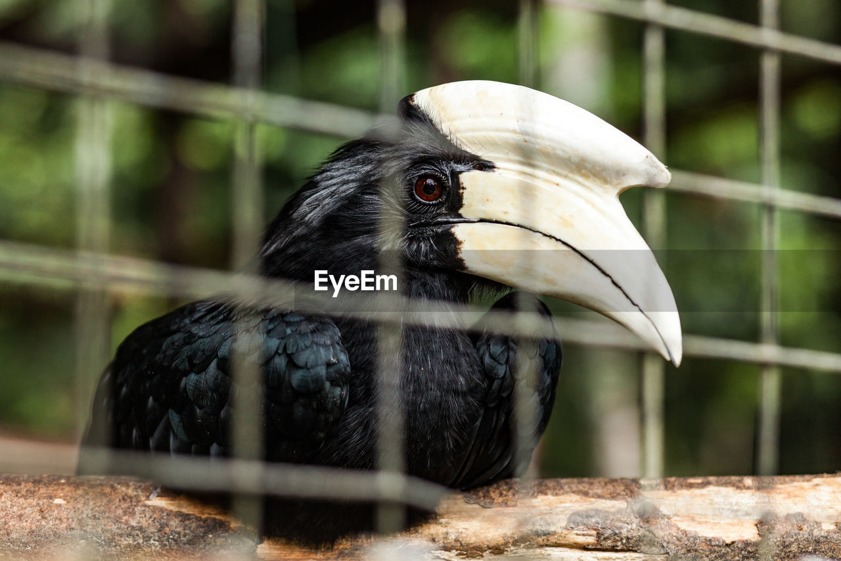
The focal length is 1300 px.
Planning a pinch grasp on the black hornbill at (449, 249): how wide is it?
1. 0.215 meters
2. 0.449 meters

1

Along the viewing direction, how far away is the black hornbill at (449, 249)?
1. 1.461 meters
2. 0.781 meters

2

